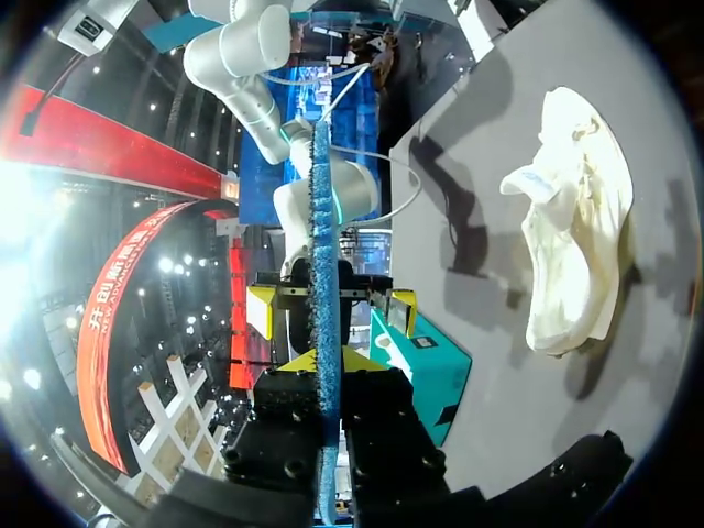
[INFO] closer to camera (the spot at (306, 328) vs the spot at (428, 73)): The spot at (306, 328)
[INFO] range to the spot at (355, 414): 0.07 meters
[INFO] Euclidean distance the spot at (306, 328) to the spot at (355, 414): 0.17 meters
